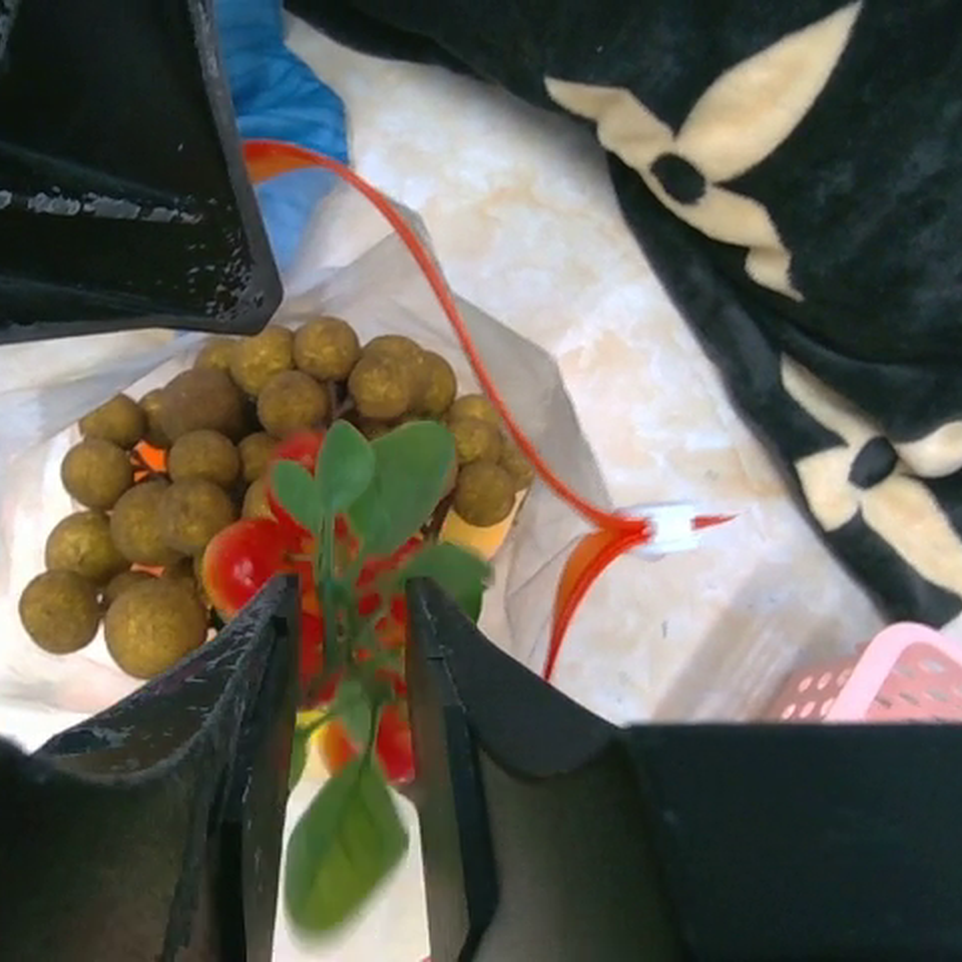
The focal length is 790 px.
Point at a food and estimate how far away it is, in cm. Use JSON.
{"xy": [61, 602], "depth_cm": 21.9}
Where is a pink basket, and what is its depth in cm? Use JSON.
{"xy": [910, 676], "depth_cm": 30.8}
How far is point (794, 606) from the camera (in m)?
0.372
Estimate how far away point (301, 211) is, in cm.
40.1
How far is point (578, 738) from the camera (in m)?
0.075
